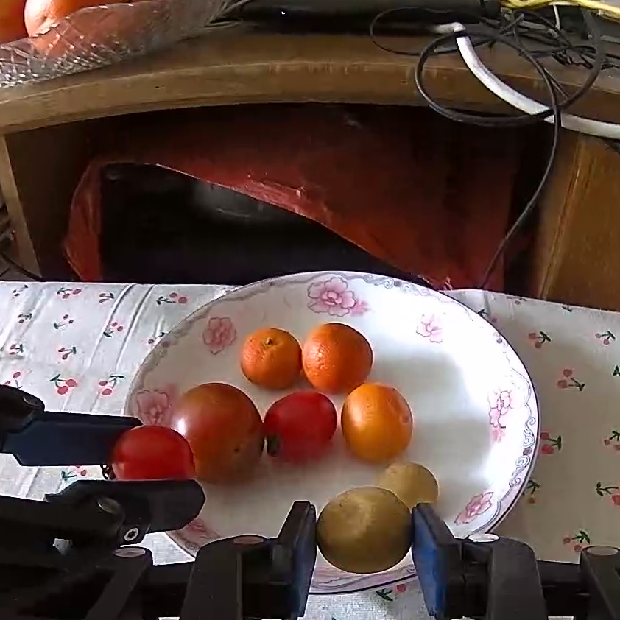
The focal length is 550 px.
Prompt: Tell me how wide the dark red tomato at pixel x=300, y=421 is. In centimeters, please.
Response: I'd put it at 3.1 cm.

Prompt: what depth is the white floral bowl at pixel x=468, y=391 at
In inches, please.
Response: Looks like 10.3 in.

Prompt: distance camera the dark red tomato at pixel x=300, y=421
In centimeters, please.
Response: Roughly 22.9 cm from the viewpoint.

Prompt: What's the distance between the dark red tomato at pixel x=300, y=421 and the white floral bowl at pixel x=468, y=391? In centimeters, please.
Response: Best guess: 8.4 cm.

